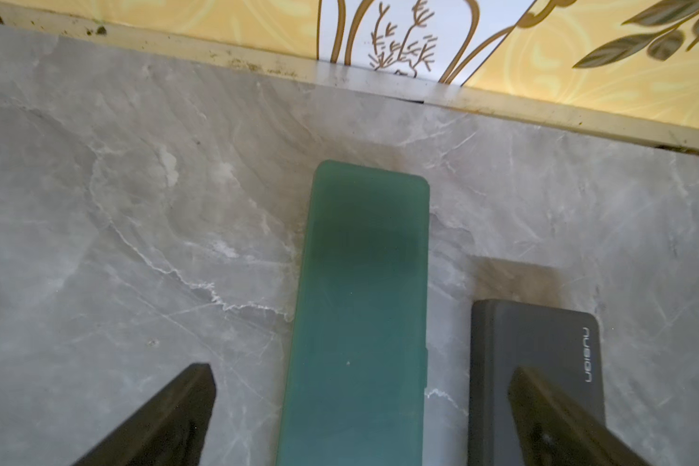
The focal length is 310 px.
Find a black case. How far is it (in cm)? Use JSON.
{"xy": [548, 338], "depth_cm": 17.7}
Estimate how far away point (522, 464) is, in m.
0.160
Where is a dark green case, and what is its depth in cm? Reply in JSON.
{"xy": [355, 383], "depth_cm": 15.4}
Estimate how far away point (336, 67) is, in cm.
24.0
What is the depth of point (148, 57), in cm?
19.7
